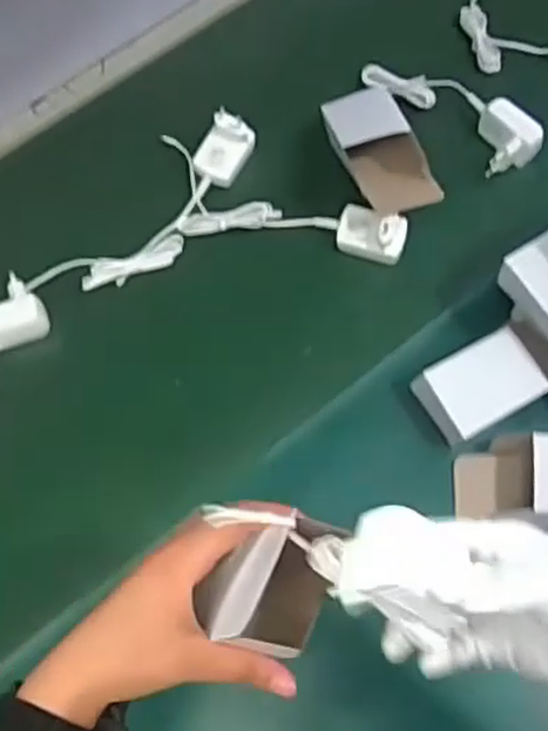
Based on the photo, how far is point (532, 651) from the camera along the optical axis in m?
0.36

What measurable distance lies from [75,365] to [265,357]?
0.19 meters

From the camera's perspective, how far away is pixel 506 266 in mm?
639

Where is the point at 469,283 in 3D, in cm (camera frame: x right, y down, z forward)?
(18.8, -7.8, 75.2)

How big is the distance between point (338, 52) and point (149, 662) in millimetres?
645

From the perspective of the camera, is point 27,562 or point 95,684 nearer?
point 95,684

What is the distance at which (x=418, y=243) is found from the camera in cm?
76.9

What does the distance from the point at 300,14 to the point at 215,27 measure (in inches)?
3.50

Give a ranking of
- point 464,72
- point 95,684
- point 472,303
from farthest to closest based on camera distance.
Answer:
point 464,72, point 472,303, point 95,684

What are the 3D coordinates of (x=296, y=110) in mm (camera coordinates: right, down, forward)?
(23, -254, 800)

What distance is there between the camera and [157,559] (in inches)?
15.33

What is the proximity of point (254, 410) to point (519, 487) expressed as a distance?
289 mm

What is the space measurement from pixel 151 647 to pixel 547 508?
1.186 feet

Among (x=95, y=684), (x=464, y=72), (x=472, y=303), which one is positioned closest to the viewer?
(x=95, y=684)

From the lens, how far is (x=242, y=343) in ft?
2.69

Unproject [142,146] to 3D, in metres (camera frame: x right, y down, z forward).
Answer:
(-0.131, -0.219, 0.805)

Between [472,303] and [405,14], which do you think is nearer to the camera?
[472,303]

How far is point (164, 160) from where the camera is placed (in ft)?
2.65

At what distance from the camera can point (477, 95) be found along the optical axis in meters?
0.78

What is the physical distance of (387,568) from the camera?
354 millimetres

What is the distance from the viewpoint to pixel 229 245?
815 mm

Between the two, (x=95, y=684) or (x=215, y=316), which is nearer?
(x=95, y=684)

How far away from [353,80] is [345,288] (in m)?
0.21
